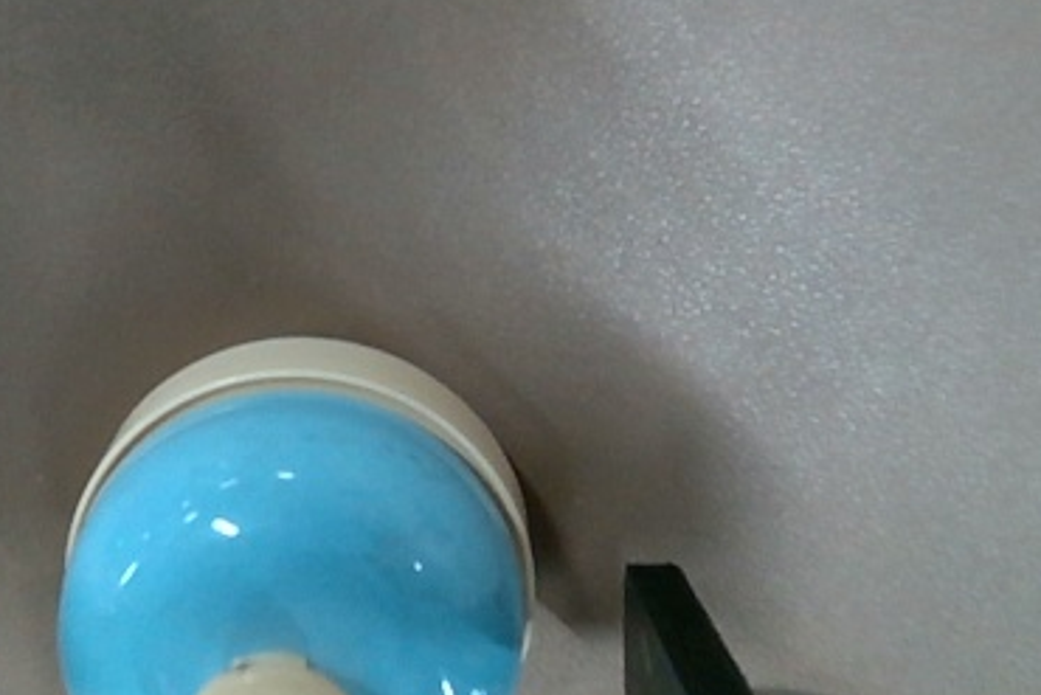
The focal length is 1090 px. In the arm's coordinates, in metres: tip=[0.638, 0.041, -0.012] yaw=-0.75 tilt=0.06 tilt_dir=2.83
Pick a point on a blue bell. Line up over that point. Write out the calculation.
Blue bell: at (299, 651)
Going straight down, the gripper lands at: (303, 586)
Offset right in the image ≈ 0.005 m
Offset up in the image ≈ 0.017 m (measured in the arm's xy plane; from this camera angle, the point appears below the landing spot)
Image right, in the arm's axes = (cos(yaw), sin(yaw)) = (cos(-0.75), sin(-0.75)) = (0.732, -0.682)
Image up, in the arm's axes = (-sin(yaw), cos(yaw)) = (0.682, 0.732)
Move = offset right · image right + offset up · image up = 0.005 · (0.732, -0.682) + 0.017 · (0.682, 0.732) = (0.015, 0.009) m
New position = tip + move = (0.638, 0.041) + (0.015, 0.009) = (0.653, 0.050) m
Length of the move = √(0.015² + 0.009²) = 0.017 m
Lined up before the move (within 0.02 m)? 0.017 < 0.02, so yes
